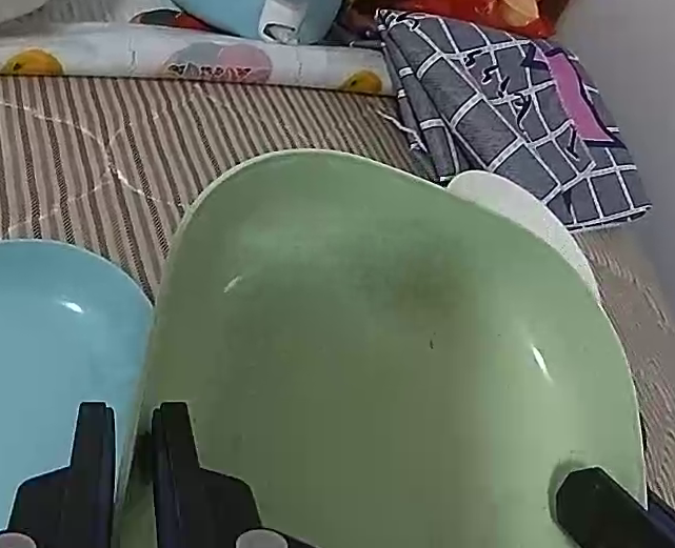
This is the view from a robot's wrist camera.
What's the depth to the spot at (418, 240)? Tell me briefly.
The depth is 17.7 cm.
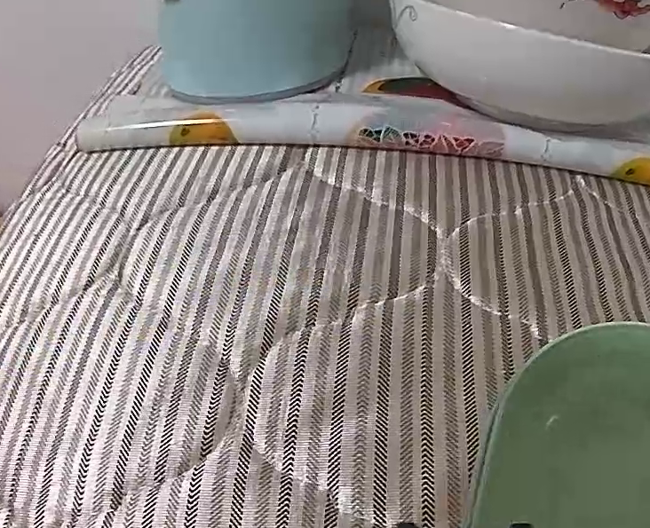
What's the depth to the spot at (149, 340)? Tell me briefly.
The depth is 21.7 cm.
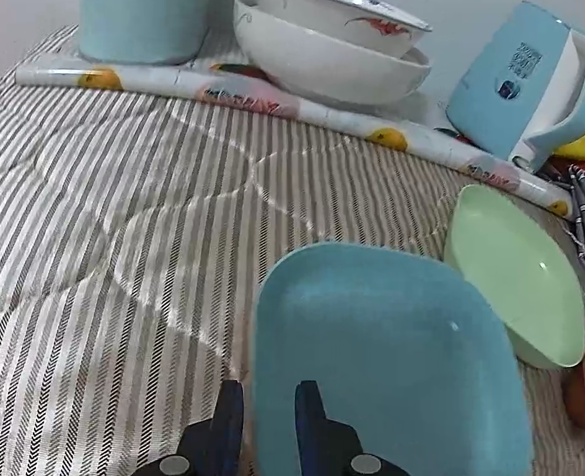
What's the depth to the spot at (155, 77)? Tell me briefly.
The depth is 27.3 cm.
